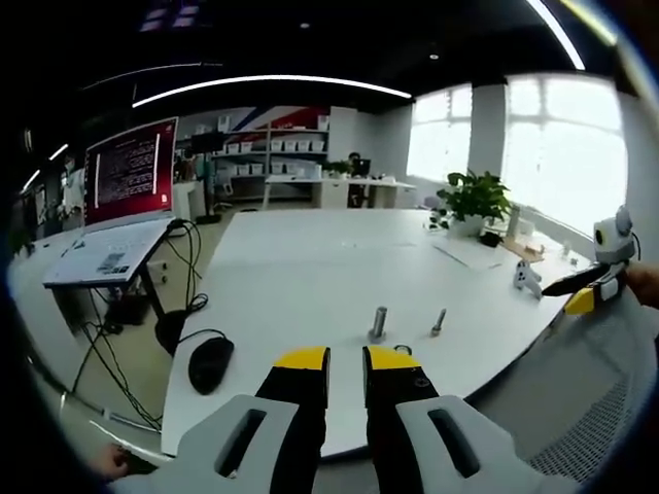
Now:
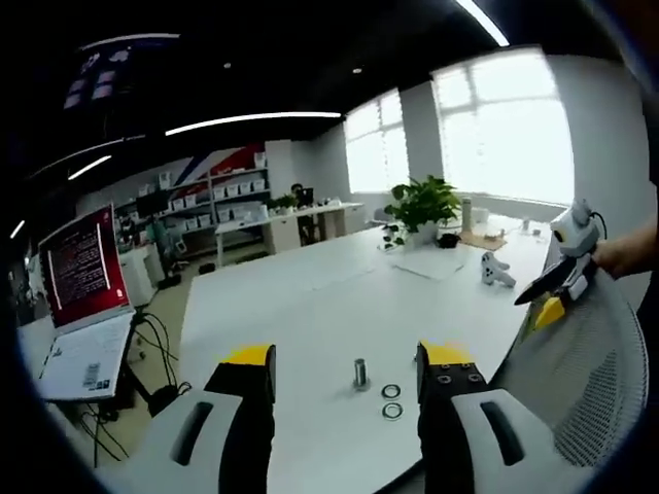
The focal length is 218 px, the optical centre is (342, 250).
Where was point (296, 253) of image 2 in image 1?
[341, 212]
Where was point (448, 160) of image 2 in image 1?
[507, 165]
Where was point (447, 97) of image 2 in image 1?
[518, 104]
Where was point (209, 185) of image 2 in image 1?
[268, 136]
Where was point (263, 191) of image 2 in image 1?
[320, 153]
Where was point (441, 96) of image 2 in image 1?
[512, 102]
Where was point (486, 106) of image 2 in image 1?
[553, 123]
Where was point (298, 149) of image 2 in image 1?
[362, 120]
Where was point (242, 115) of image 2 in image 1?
[314, 76]
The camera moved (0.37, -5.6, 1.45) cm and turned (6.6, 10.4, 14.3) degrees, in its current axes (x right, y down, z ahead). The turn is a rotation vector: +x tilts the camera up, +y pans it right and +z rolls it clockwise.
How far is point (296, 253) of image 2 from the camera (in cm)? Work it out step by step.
Match in image 1: (341, 212)
Lens distortion: small
With the camera's turn undone = (341, 212) rotated by (-6.6, -10.4, -14.3) degrees = (295, 243)
Shift in y = 243 - 253 = -10 px
Pixels from centre = 243 - 250 = -7 px
Depth = (focal length · move down - pixels from centre · move ahead) / shift = (218 · (-5.6) - (-7) · 1.45) / (-10) = (-1220.8 - (-10.15)) / (-10) = -1210.65 / (-10) = 121.1 cm
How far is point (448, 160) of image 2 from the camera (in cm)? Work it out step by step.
Match in image 1: (507, 165)
Lens distortion: too large to triangulate
Depth ≈ 238.8 cm
